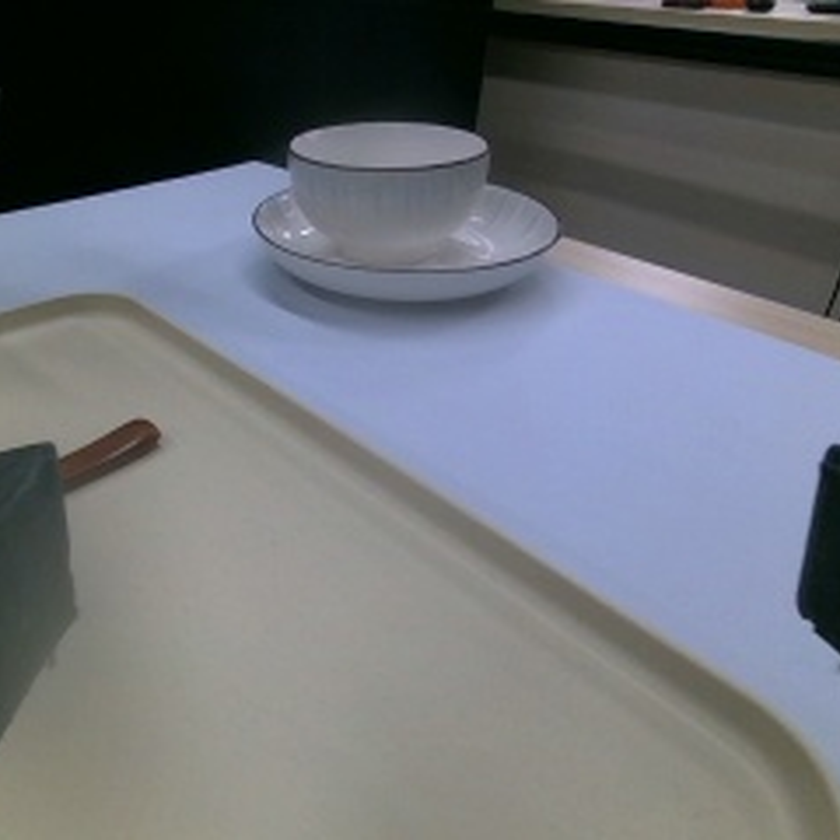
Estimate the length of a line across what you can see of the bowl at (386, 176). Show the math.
Real size ≈ 10.1 cm
Opposite edges: (292, 194), (477, 194)
Size in pixels = 477 − 292 = 185 px
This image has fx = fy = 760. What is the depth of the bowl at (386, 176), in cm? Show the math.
Depth = focal length × real size / size in pixels = 760 × 10.1 / 185 = 41.5 cm
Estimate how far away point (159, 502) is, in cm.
26.7
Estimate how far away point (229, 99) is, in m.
1.037
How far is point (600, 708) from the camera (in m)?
0.199
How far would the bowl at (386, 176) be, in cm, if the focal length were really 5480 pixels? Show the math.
Depth = focal length × real size / size in pixels = 5480 × 10.1 / 185 = 299.2 cm
